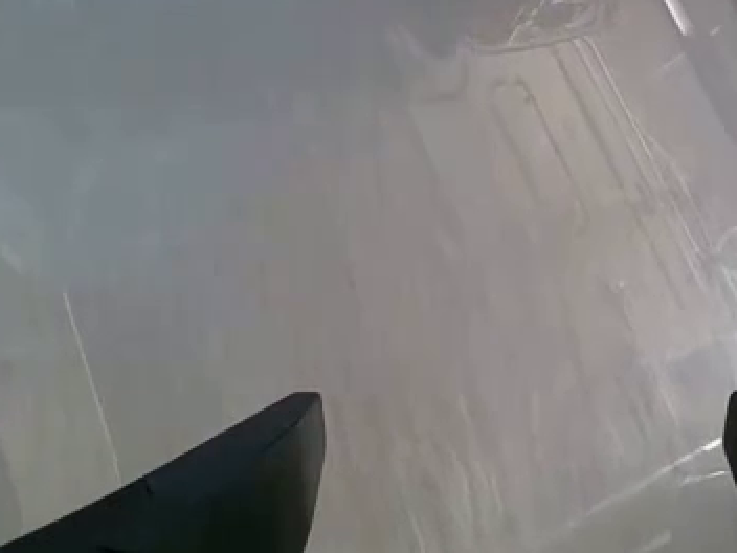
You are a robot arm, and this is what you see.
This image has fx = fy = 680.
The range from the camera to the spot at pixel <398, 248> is 0.261 meters.
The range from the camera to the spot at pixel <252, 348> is 0.227 meters.
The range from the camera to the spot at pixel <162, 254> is 0.230 meters.
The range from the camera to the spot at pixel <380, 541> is 0.216 meters.
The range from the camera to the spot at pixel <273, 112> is 0.266 meters.
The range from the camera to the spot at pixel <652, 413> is 0.271 meters.
